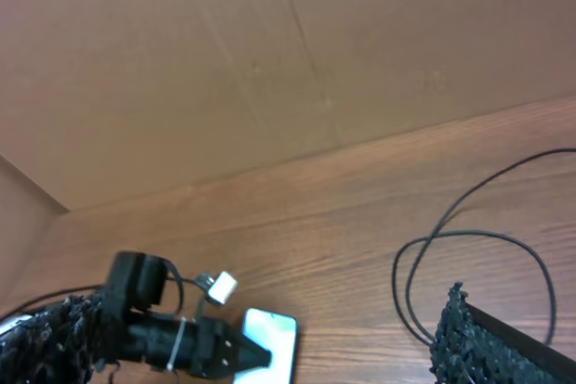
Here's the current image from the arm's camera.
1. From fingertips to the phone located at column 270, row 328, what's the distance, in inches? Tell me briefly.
Straight-line range from the fingertips to the phone located at column 270, row 328: 17.2 inches.
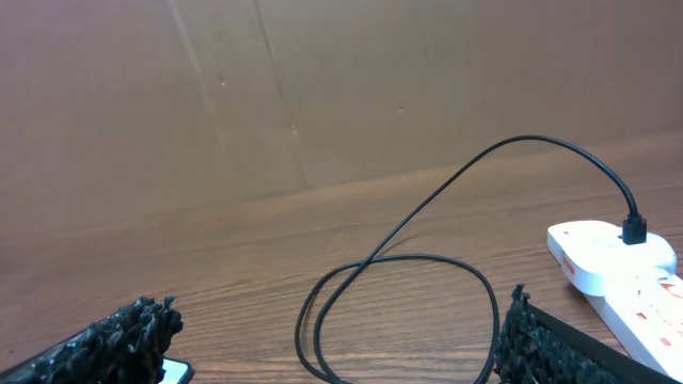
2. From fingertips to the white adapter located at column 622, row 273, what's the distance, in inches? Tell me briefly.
Straight-line range from the fingertips to the white adapter located at column 622, row 273: 10.5 inches.
